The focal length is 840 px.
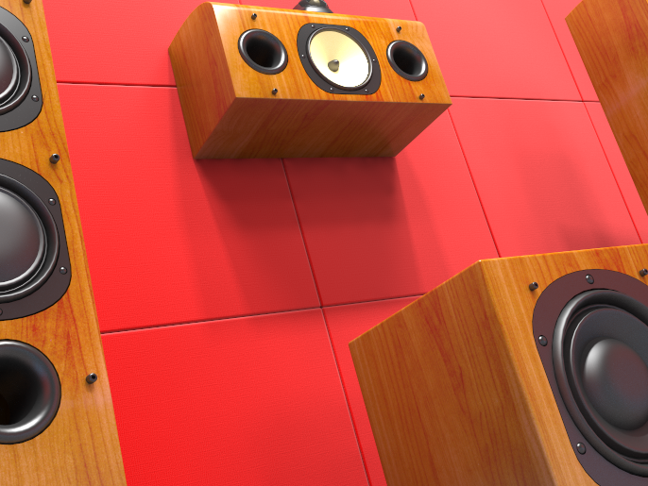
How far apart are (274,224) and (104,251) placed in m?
0.35

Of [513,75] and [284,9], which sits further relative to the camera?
[513,75]

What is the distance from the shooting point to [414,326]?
118cm

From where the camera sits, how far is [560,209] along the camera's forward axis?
2096mm

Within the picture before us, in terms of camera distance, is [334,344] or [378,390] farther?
[334,344]

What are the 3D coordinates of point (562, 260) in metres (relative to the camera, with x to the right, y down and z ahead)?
(0.32, 0.02, 1.12)

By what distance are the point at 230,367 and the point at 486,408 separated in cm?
59

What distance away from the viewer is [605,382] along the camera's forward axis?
1.07 meters

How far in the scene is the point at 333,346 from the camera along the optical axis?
1631 millimetres

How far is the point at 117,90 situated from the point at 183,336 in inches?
20.1

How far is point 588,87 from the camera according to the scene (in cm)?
236

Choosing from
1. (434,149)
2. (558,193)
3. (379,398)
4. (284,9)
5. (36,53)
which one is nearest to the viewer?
(36,53)

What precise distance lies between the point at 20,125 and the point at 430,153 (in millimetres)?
1202

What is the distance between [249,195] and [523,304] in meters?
0.76

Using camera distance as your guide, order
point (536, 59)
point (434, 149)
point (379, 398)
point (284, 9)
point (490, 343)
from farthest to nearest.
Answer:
point (536, 59) > point (434, 149) > point (284, 9) > point (379, 398) > point (490, 343)

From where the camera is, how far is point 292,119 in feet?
5.26

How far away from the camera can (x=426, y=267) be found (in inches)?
71.6

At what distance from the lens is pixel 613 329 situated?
1.13 meters

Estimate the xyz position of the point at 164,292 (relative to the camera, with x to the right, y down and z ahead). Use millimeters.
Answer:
(-287, 88, 1514)

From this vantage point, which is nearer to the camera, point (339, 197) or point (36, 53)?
point (36, 53)

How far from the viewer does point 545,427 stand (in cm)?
99

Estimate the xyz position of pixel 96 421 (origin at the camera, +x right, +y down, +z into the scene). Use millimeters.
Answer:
(-225, 177, 835)

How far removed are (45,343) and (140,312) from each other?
0.64 m
